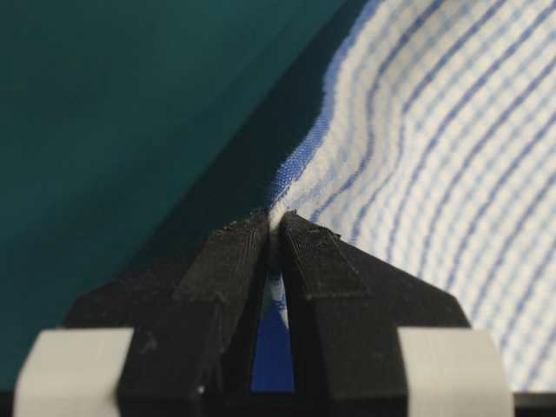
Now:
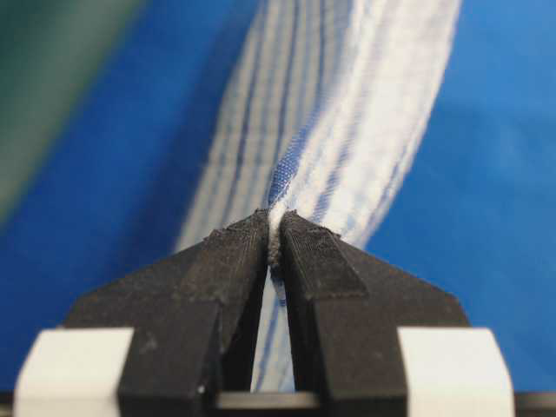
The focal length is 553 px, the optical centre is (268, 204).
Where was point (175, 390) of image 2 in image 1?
on the gripper
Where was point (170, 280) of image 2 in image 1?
on the gripper
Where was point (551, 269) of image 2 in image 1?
out of view
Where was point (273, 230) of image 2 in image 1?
moved
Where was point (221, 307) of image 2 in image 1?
on the gripper
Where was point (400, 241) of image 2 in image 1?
out of view
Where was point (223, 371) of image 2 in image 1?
on the gripper
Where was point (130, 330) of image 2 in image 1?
on the gripper
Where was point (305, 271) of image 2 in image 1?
on the gripper
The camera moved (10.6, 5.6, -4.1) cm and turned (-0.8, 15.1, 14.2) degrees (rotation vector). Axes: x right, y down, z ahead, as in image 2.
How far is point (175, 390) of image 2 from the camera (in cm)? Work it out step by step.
In image 1: it moves with the camera, so can't triangulate
Estimated depth ~ 7.2 cm
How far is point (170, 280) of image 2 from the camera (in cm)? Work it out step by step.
In image 1: it moves with the camera, so can't triangulate
Estimated depth ~ 10.2 cm
